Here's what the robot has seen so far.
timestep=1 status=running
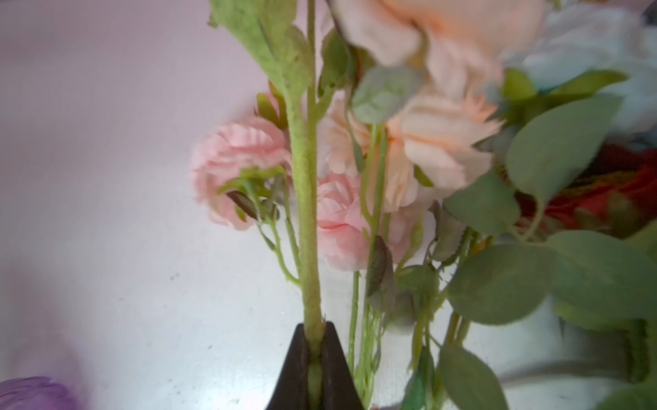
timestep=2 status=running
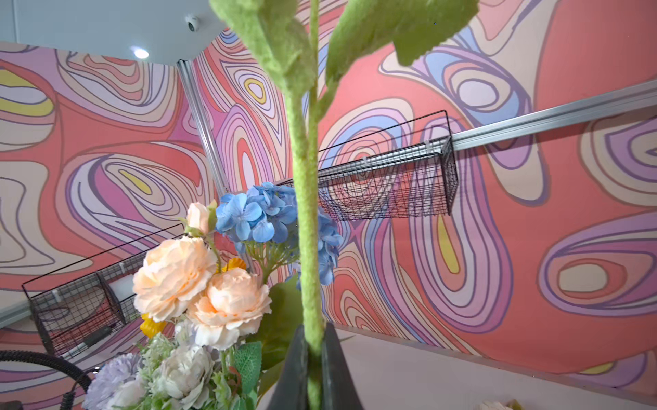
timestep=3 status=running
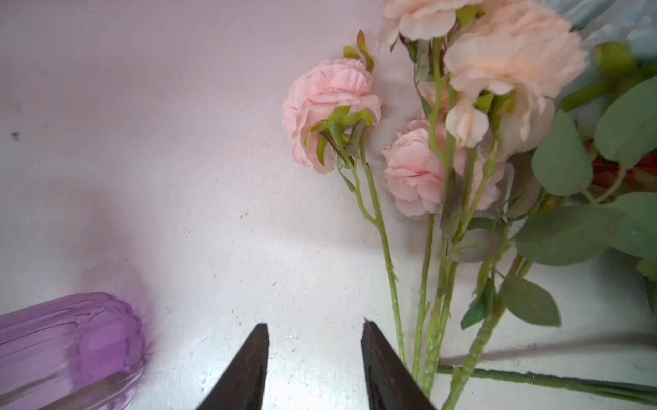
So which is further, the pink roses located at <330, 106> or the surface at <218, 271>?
the surface at <218, 271>
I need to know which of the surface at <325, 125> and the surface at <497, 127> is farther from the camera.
the surface at <325, 125>
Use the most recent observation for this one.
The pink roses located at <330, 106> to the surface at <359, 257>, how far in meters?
about 0.11 metres
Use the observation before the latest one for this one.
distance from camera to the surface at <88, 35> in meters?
about 0.61 metres
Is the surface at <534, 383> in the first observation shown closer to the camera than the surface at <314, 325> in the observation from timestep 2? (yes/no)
no
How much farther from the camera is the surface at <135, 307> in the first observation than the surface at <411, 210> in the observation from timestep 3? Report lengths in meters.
0.03 metres
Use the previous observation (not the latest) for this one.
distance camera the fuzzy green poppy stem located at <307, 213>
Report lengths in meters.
about 0.07 metres
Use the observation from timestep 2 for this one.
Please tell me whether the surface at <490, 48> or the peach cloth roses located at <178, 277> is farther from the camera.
the surface at <490, 48>
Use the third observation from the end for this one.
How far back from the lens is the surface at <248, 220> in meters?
about 0.18 metres
